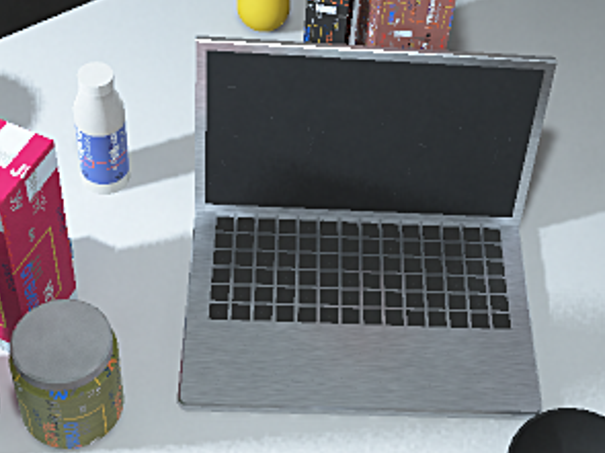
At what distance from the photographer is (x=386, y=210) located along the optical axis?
43.35 inches

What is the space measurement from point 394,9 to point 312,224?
0.226 metres

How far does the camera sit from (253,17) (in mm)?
1235

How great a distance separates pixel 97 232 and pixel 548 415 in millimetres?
432

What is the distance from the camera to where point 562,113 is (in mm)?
1223

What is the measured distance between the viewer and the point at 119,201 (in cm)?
111.9

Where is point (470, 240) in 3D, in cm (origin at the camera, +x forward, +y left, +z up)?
(109.7, -15.6, -1.3)

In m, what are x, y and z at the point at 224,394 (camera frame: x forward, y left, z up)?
(0.988, 0.063, -0.137)

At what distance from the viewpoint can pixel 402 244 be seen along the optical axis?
109.2 cm

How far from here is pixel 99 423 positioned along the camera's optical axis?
3.108 ft

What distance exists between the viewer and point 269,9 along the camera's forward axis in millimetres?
1229

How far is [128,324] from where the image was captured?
3.407 feet

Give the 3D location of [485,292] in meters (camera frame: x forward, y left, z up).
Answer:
(1.063, -0.163, -0.059)

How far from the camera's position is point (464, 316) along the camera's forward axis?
1.046m
